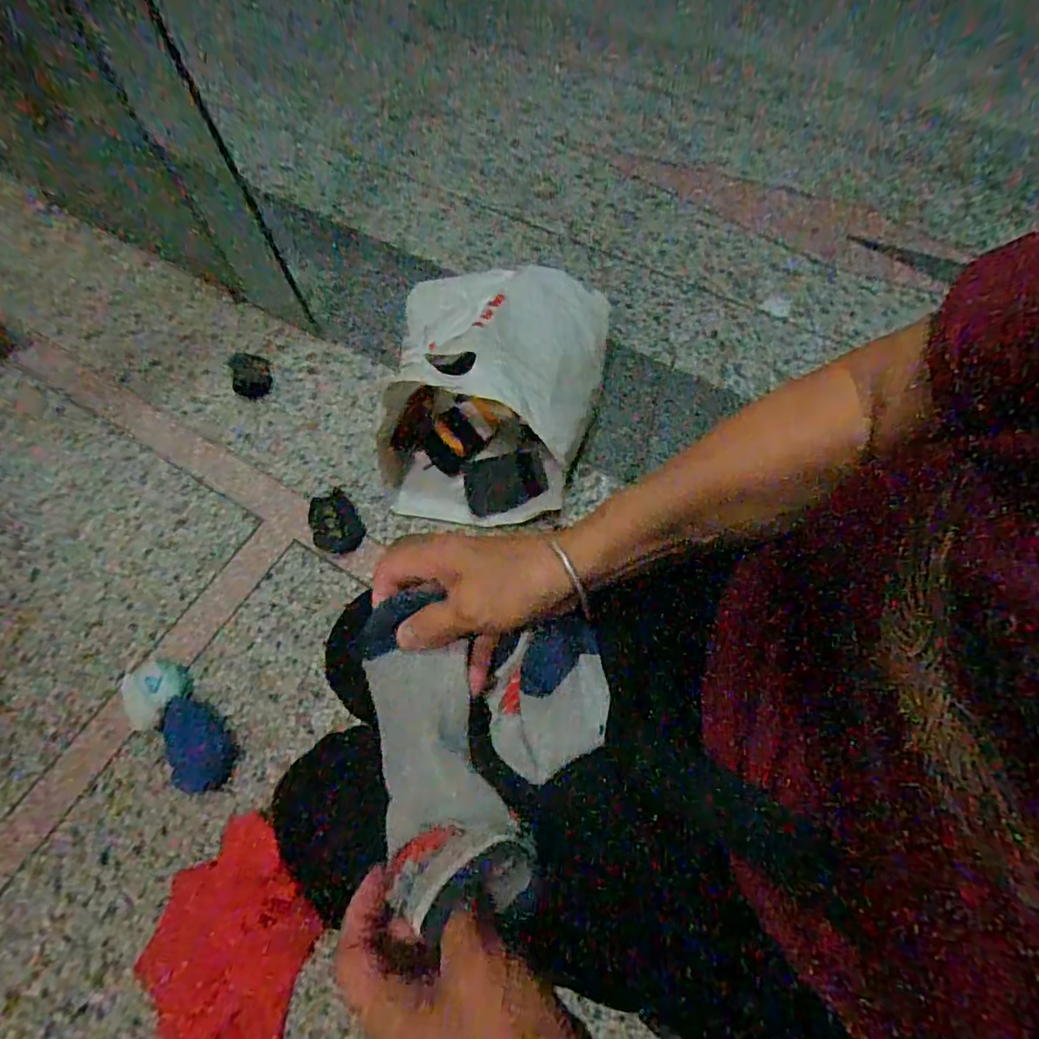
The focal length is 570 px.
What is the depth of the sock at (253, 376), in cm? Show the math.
Opposite edges: (250, 353), (250, 400)
Real size ≈ 8.9 cm
Apparent size = 400 − 353 = 47 px
Distance = focal length × real size / apparent size = 570 × 8.9 / 47 = 107.9 cm
